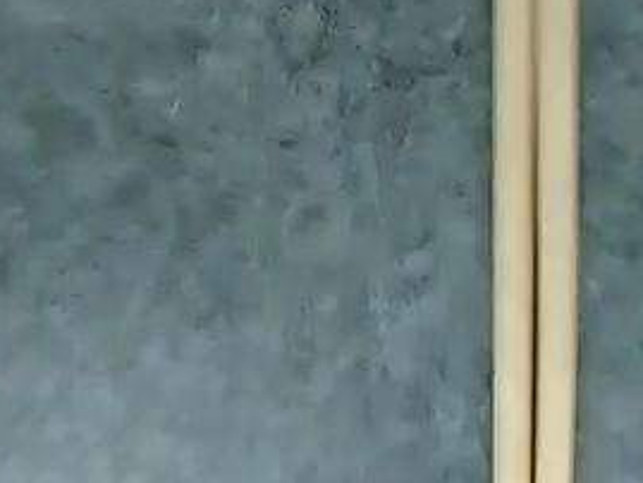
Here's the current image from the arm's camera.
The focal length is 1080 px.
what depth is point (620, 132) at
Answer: approx. 16.1 cm
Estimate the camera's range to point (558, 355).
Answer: approx. 16.3 cm
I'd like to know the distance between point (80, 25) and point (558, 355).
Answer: approx. 8.6 cm
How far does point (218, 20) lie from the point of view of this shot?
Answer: approx. 16.8 cm
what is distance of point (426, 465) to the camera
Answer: approx. 17.2 cm
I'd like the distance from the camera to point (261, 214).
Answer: approx. 17.1 cm
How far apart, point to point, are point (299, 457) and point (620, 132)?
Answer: approx. 7.2 cm
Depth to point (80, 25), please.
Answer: approx. 17.1 cm
